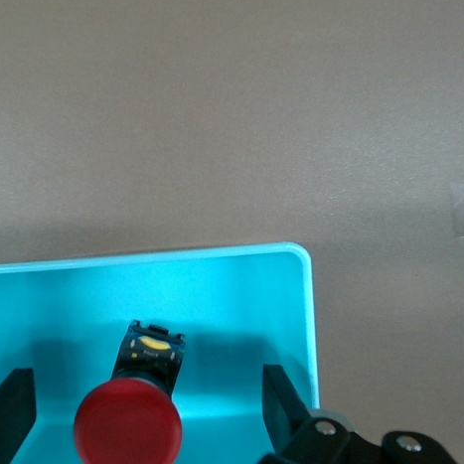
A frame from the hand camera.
To face the yellow button at x=153, y=344 head-on, the hand should translate 0.00 meters right and 0.01 meters up.
The three-part move needed to put the fingertips on the red button at x=126, y=421 is 0.01 meters left, 0.00 meters down and 0.03 meters back.
